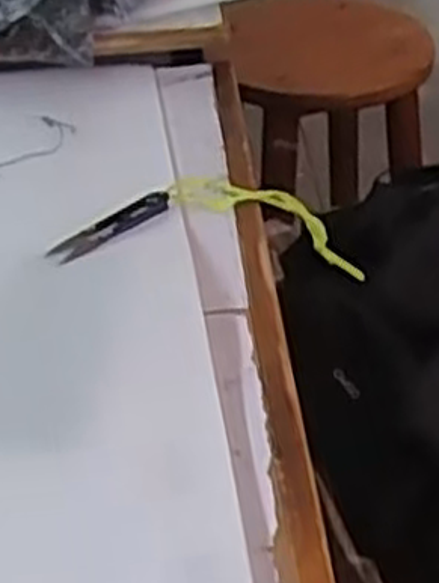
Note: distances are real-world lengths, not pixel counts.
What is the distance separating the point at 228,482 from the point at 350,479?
0.778 feet

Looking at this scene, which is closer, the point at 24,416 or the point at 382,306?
the point at 24,416

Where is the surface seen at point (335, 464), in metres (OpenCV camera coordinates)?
(0.081, 0.122, 0.760)

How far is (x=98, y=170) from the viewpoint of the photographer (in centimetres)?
80.8

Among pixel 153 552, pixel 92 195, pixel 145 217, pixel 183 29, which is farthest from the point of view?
pixel 183 29

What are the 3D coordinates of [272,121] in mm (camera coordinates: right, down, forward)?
(62, -201, 1282)

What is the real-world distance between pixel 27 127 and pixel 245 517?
0.410 meters

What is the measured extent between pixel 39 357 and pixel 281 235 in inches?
16.87

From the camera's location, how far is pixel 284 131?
129.5cm

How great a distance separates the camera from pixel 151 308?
64.0 centimetres

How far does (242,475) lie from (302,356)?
0.879 feet

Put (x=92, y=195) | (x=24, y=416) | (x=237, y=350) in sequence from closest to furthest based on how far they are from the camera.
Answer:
(x=24, y=416) < (x=237, y=350) < (x=92, y=195)

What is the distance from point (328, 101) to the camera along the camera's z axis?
1269 mm

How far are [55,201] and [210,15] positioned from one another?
0.719 ft

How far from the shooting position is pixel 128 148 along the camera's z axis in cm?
83.0

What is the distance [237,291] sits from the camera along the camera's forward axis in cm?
66.5

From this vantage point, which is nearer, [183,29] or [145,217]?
[145,217]

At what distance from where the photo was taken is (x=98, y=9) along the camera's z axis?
33.90 inches

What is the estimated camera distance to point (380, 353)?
79.6 cm

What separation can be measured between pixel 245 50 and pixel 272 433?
790 millimetres

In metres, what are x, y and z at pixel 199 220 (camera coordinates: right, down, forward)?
(-0.013, -0.047, 0.718)

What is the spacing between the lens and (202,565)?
487 mm

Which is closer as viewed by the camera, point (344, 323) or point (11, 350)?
point (11, 350)
